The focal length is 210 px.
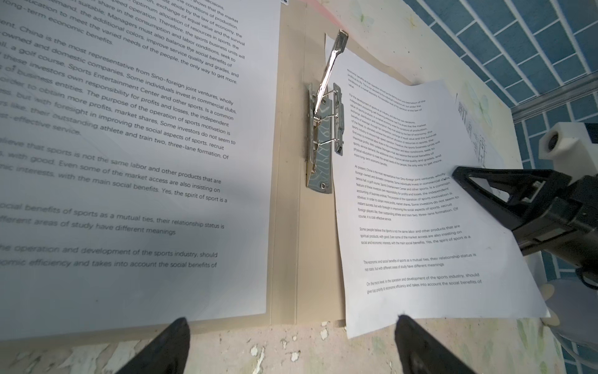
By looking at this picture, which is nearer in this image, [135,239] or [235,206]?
[135,239]

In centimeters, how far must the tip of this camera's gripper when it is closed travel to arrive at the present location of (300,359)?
9.6

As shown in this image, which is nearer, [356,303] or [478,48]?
[356,303]

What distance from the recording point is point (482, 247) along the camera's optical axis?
0.21 m

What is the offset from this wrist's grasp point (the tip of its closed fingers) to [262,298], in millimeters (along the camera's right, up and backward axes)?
(-21, -16, -63)

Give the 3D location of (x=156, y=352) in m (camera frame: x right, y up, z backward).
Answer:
(-0.047, -0.048, -0.072)

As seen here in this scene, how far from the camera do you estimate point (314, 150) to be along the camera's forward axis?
0.20 meters

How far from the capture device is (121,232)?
0.12m

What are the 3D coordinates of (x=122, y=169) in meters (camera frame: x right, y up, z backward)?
(-0.104, 0.019, -0.129)

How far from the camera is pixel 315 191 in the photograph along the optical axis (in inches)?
7.78

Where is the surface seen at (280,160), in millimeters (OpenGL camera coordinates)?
(-10, 34, -186)

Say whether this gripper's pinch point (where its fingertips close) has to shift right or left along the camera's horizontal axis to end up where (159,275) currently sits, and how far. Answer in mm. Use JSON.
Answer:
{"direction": "left", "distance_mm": 81}

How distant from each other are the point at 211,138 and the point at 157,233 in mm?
73

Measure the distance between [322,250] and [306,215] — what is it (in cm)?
3.3

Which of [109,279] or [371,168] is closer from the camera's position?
[109,279]

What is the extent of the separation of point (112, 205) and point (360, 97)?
0.27m

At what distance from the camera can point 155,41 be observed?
0.496 ft

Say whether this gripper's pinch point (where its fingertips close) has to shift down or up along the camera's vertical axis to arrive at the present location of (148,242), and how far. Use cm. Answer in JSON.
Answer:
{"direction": "up", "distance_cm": 2.8}

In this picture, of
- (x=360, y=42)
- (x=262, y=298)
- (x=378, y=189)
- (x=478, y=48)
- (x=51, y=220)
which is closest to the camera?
(x=51, y=220)

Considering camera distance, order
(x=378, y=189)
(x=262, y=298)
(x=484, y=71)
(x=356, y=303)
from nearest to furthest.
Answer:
(x=262, y=298), (x=356, y=303), (x=378, y=189), (x=484, y=71)

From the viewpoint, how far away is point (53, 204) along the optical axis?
111mm

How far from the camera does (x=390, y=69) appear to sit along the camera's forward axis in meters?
0.31

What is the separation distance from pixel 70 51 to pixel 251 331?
20.3cm

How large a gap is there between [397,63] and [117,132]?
1.232ft

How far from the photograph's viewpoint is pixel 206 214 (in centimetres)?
14.8

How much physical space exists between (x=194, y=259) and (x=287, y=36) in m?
0.22

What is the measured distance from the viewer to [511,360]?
1.120ft
